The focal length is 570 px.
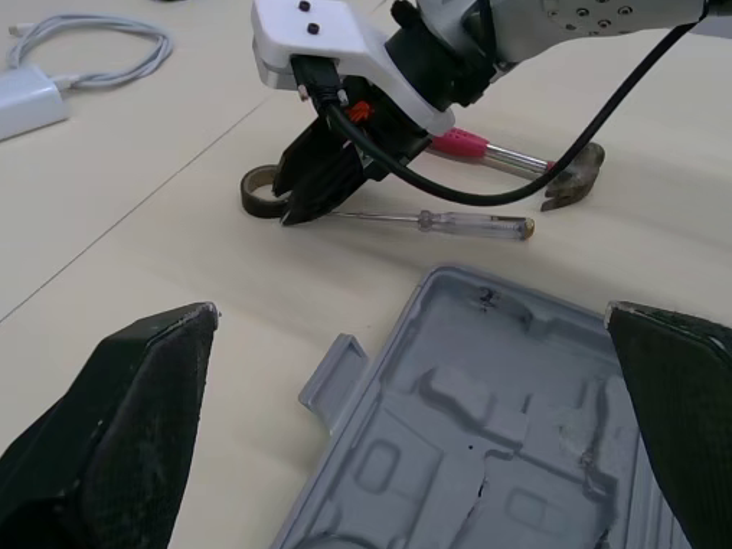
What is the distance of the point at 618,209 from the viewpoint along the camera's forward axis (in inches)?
14.90

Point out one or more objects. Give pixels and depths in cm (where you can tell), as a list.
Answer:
- screwdriver (435,221): 35.8 cm
- hammer (536,169)

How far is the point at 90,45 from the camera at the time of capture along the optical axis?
1.716ft

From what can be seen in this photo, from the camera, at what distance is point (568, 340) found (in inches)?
11.46

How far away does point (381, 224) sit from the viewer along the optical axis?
366 millimetres

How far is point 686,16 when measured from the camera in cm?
22.9

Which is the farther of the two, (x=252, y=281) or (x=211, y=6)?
(x=211, y=6)

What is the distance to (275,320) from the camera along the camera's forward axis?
31.0 centimetres

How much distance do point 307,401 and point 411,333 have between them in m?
0.077

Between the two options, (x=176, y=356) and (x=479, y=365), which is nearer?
(x=176, y=356)

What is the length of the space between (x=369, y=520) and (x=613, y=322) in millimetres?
158

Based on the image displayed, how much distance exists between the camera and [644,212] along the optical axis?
0.377m

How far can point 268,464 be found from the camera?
25.2 cm

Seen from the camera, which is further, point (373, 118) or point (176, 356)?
point (373, 118)

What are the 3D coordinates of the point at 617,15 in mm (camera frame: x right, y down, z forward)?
(105, -108, 235)

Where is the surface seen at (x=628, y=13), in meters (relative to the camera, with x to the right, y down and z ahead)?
(0.109, -0.108, 0.233)

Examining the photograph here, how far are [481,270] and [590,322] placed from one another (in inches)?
2.38

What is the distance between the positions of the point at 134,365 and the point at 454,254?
29.0 centimetres
